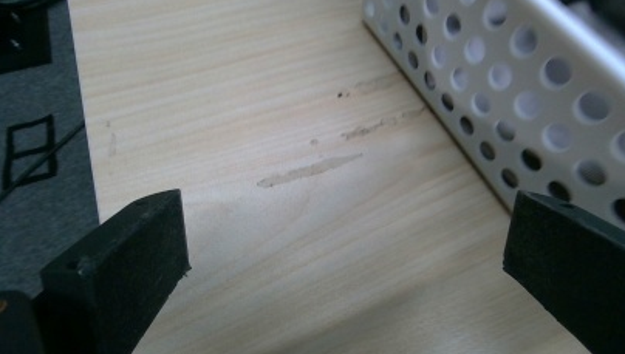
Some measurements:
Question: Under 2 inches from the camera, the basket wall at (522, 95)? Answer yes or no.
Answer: no

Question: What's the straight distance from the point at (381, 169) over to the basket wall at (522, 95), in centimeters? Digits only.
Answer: 6.1

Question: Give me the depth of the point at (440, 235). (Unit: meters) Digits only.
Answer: 0.137

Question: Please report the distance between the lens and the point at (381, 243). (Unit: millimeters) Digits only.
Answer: 135

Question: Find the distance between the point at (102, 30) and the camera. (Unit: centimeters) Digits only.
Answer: 18.7

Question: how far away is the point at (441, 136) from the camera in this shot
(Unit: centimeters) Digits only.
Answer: 16.1

